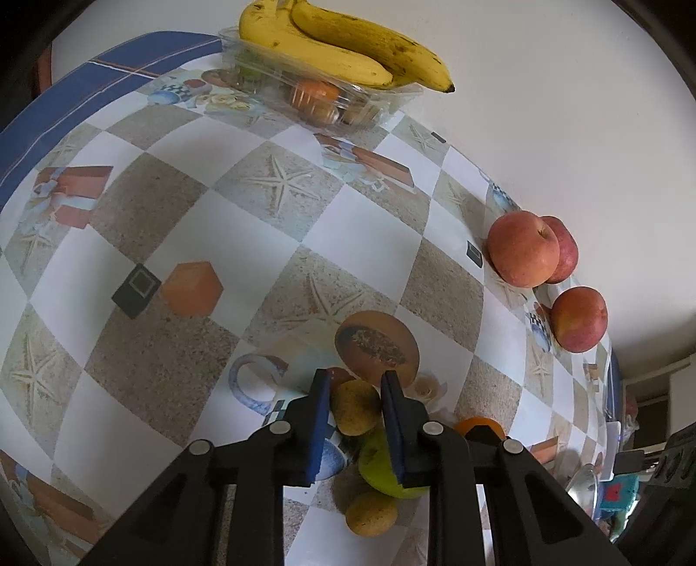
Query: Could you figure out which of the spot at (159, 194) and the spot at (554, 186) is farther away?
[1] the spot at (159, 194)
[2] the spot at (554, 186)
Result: 2
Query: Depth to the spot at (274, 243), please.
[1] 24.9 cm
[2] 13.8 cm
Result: 2
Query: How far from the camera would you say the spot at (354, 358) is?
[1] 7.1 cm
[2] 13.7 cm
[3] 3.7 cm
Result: 2
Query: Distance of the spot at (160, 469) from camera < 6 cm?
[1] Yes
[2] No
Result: 2
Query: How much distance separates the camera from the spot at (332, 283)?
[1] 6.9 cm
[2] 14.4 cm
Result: 2
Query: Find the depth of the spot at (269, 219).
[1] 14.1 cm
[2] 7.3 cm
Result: 1
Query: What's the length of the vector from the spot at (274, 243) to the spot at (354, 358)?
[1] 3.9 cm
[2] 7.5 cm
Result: 2
